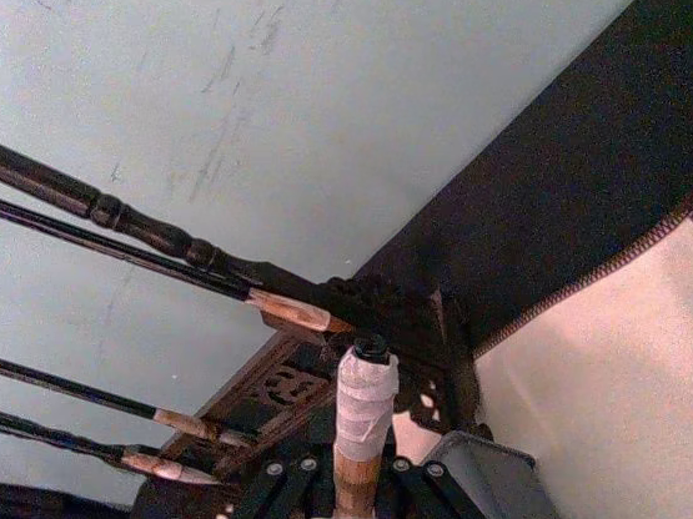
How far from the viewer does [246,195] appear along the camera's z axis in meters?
0.394

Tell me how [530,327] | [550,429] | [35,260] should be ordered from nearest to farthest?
[550,429], [530,327], [35,260]

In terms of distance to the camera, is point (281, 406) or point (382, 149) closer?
point (281, 406)

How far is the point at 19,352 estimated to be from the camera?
1.832ft

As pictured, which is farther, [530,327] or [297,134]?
[297,134]

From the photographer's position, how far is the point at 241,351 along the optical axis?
55.6 cm

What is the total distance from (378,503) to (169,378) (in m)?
0.524

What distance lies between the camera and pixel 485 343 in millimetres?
275

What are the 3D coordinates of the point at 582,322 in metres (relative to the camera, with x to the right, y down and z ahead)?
(0.108, 0.029, 0.227)

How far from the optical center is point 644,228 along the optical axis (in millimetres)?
223

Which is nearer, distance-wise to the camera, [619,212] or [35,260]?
[619,212]

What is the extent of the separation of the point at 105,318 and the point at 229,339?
0.434 feet

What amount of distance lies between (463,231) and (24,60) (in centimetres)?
31.1

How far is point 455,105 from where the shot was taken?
340 mm

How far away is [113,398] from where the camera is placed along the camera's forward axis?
0.285 metres

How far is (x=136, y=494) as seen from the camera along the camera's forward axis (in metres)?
0.907

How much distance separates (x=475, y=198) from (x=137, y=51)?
24.2cm

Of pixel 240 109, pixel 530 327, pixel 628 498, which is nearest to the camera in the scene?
pixel 628 498

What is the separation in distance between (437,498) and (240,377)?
0.179 m

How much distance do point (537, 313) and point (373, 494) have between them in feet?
0.492

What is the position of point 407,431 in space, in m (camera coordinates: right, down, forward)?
(0.037, 0.105, 0.300)

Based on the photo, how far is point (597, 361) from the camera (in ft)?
0.702

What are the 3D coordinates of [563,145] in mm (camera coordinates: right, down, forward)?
(125, -66, 288)
